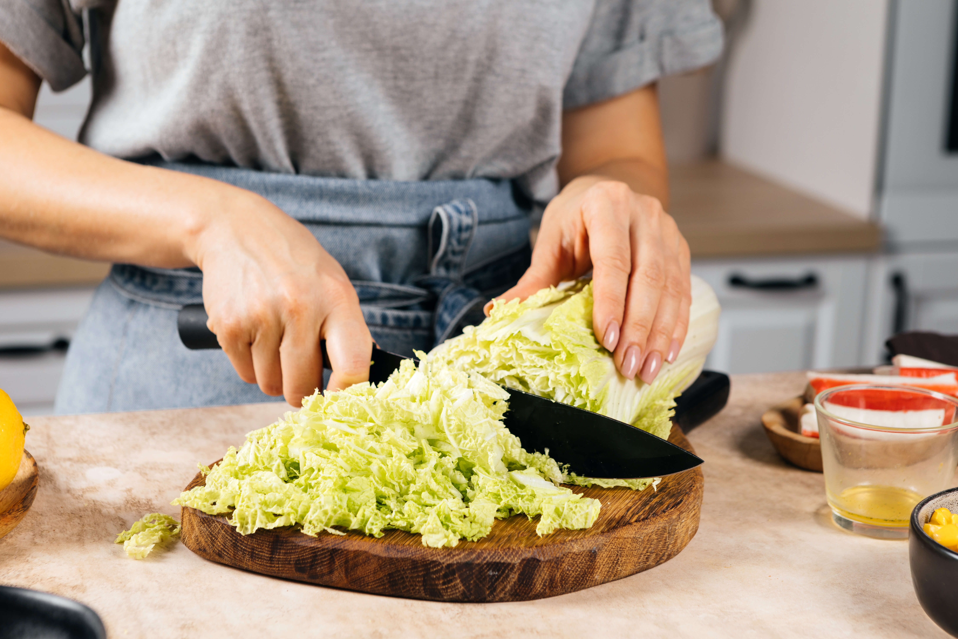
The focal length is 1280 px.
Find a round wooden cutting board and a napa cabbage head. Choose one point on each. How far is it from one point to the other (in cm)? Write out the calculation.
Round wooden cutting board: at (473, 560), depth: about 71.3 cm
Napa cabbage head: at (577, 355), depth: about 82.8 cm
Difference in the image plane: about 12.9 cm
Depth difference = 82.8 - 71.3 = 11.5 cm
Total distance = sqrt(difference in the image plane^2 + depth difference^2) = sqrt(12.9^2 + 11.5^2) = 17.3 cm
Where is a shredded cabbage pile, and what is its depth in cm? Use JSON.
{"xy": [392, 465], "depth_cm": 74.3}
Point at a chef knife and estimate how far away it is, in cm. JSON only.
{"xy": [534, 422], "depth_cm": 80.8}
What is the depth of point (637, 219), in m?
0.903
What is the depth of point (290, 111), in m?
0.975
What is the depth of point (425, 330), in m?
1.018
